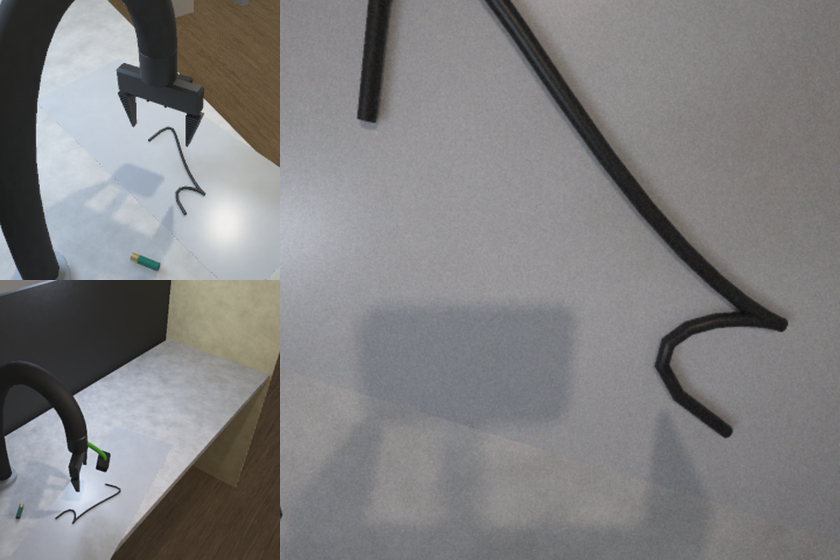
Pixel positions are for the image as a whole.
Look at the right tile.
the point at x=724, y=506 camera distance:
23 cm
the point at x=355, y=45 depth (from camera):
14 cm
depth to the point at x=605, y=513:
23 cm
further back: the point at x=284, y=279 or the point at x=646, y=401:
the point at x=646, y=401
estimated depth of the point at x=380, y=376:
18 cm
